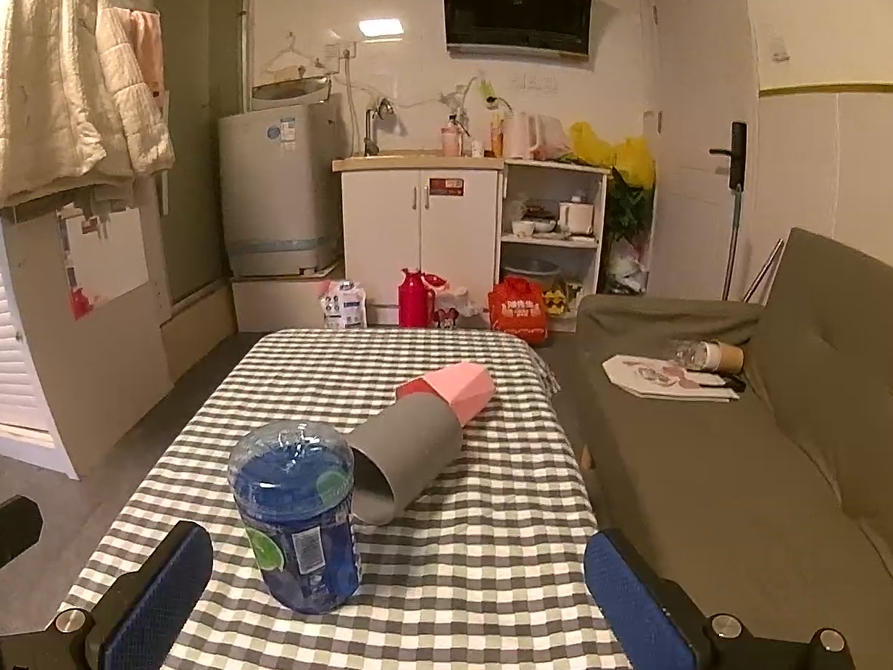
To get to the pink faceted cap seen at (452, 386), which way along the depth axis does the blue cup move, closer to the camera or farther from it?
farther
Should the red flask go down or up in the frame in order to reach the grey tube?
down
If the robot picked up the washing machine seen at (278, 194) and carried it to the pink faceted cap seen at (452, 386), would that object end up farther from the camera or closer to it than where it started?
closer
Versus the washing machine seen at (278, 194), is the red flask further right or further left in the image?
right
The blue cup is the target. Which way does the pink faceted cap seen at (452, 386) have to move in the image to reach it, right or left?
left
